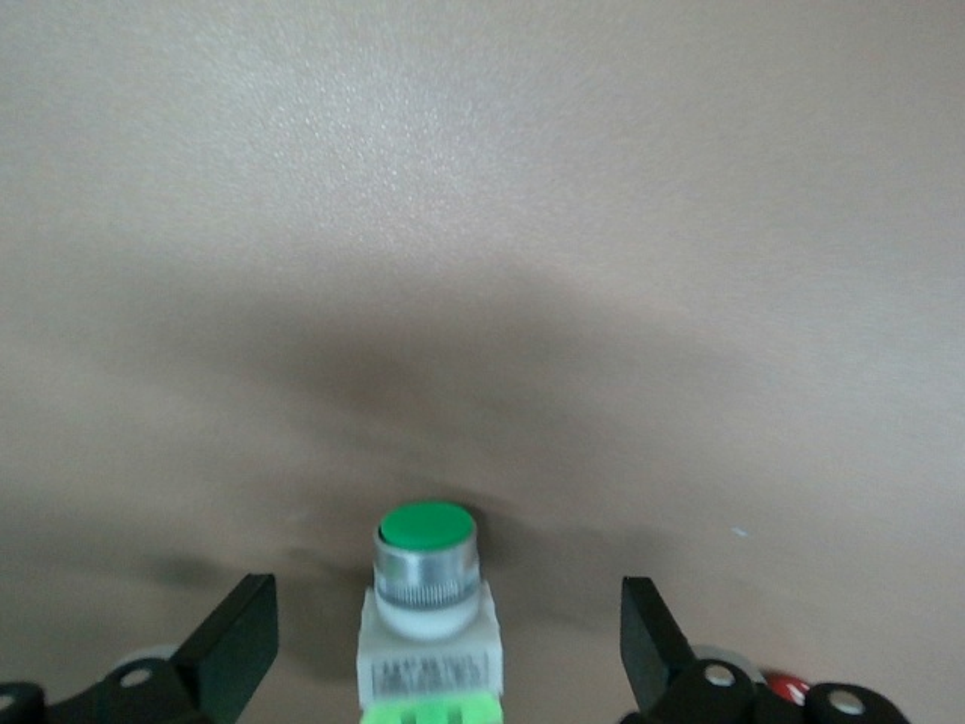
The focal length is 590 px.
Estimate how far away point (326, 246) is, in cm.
14.8
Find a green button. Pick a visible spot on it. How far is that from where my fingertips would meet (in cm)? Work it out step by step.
Where the fingertips would meet: at (450, 589), depth ≈ 16.4 cm
Green button: at (419, 527), depth ≈ 15.5 cm
Ahead = object depth - fingertip depth = 15.5 - 16.4 = -0.9 cm
Right of the fingertips ≈ -0.8 cm
Down from the fingertips ≈ -2.0 cm
Straight-line distance = sqrt(ahead^2 + right^2 + down^2) = sqrt((-0.9)^2 + (-0.8)^2 + (-2.0)^2) = 2.3 cm
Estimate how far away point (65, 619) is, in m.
0.162
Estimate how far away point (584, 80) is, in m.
0.147
